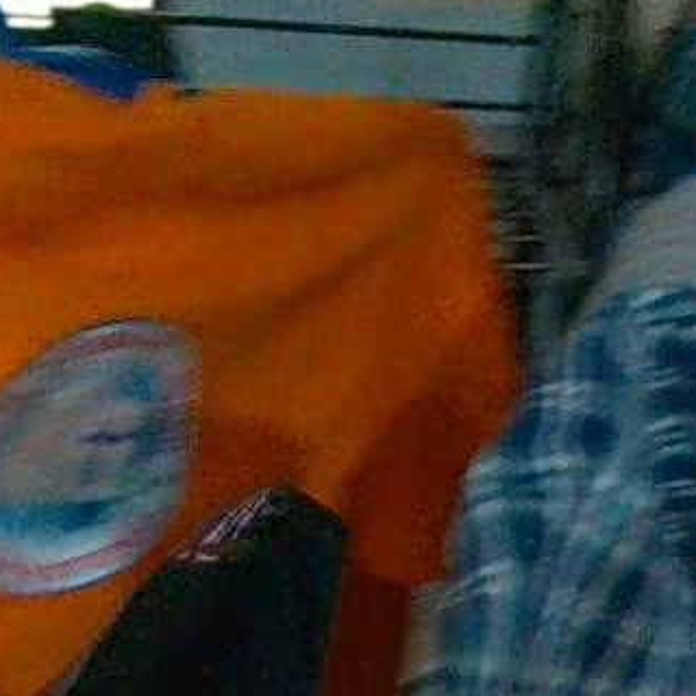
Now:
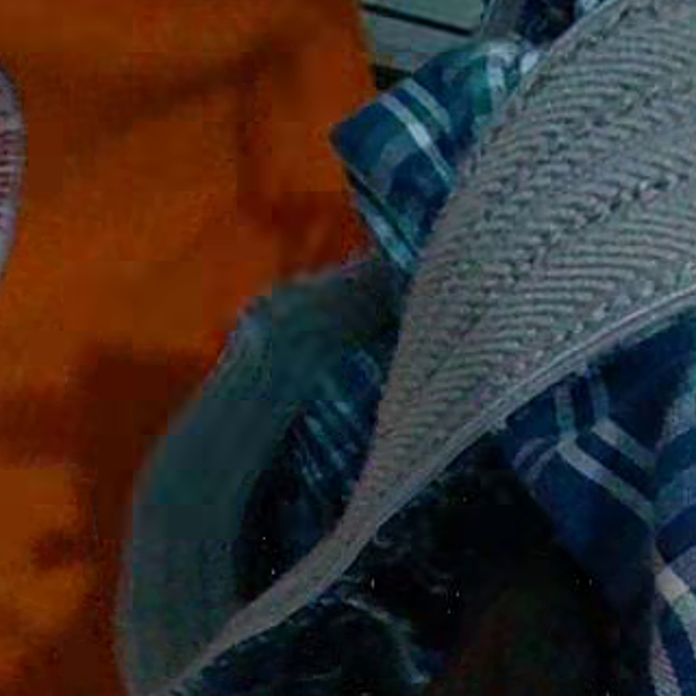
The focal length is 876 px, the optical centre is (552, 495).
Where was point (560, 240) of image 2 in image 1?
moved
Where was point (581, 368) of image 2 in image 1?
moved
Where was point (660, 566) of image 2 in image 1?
moved
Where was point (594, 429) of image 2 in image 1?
moved
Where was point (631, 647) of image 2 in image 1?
on the gripper
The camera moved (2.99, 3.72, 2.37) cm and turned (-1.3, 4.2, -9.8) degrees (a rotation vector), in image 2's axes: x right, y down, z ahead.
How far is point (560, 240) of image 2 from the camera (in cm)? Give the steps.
Same point in image 1: it moved, so can't triangulate
Depth by eye ≈ 7.2 cm
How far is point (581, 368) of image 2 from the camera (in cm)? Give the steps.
Same point in image 1: it moved, so can't triangulate
Depth by eye ≈ 6.9 cm
